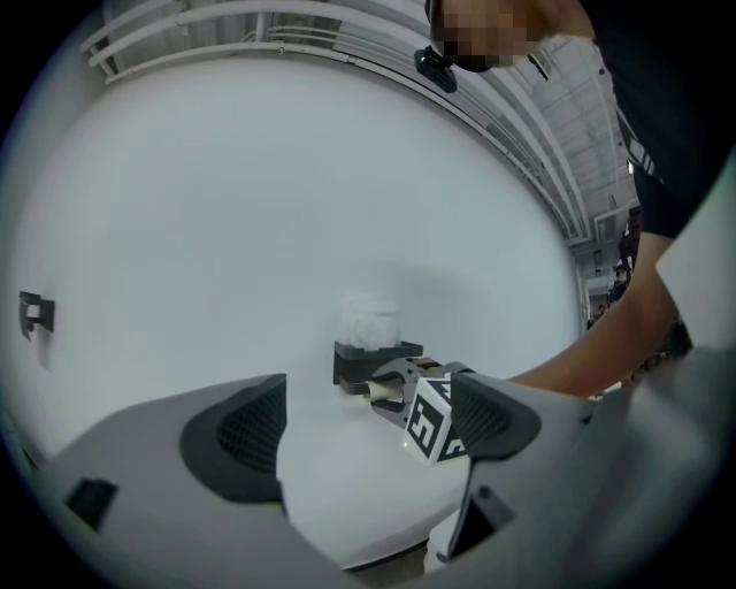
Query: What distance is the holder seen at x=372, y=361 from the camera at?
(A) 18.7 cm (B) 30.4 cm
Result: B
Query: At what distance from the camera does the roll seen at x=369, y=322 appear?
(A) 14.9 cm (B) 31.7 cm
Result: B
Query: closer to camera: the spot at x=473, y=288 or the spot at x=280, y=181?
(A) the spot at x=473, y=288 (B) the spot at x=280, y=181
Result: B
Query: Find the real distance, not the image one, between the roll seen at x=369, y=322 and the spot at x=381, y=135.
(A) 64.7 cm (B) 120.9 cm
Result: A
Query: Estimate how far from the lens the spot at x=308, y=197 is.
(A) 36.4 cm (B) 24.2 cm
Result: A
